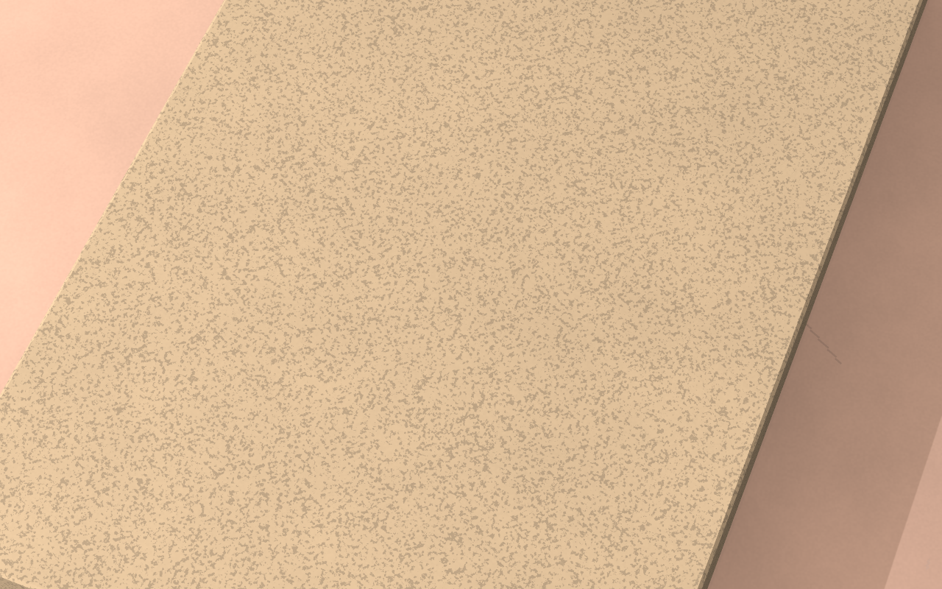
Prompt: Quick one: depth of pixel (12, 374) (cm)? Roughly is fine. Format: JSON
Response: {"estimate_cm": 47}

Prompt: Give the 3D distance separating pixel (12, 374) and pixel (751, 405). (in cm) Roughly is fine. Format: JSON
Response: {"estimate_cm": 16}

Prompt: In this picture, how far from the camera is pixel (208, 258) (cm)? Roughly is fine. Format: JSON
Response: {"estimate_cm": 48}

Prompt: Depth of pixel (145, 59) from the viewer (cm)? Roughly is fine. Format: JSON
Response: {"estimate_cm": 54}

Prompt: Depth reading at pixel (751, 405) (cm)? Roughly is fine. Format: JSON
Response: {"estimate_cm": 46}

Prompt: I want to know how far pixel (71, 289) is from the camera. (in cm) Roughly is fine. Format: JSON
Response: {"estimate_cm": 48}

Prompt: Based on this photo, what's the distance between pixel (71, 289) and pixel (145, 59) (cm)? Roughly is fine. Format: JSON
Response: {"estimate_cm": 9}

